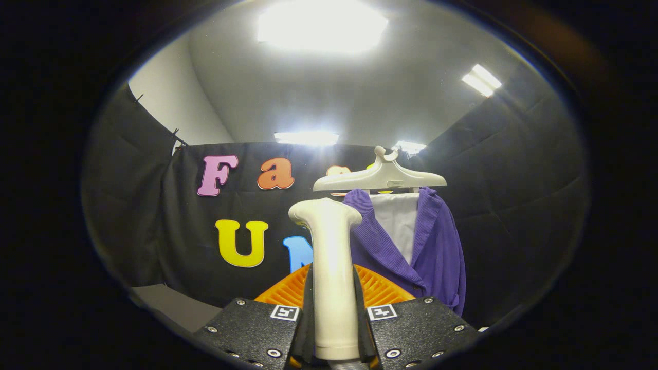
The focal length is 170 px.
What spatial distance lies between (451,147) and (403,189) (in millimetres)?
751

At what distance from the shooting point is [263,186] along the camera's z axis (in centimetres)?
100.0

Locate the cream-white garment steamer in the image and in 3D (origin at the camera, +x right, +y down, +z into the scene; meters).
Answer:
[331,277], at (-0.001, 0.070, 0.104)

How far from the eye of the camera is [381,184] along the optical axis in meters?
0.437

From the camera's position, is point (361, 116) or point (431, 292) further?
point (361, 116)

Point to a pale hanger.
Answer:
[380,177]

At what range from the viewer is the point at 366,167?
1233mm

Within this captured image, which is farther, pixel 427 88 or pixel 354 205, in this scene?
pixel 427 88

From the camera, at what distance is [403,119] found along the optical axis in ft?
8.685

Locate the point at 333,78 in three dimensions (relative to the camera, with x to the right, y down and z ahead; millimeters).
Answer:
(-4, -1718, 1748)

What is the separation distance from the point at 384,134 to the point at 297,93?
6.487 feet

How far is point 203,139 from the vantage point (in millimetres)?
1588

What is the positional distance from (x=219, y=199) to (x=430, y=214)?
1.068m

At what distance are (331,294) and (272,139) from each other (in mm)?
3462

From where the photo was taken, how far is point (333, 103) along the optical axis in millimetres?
2267

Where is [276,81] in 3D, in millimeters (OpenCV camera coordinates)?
(-755, -1657, 1670)

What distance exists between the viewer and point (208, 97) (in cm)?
151.6

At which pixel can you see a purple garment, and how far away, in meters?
[437, 246], 0.341 meters

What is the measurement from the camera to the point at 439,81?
1.568 metres

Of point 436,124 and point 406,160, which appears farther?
point 436,124
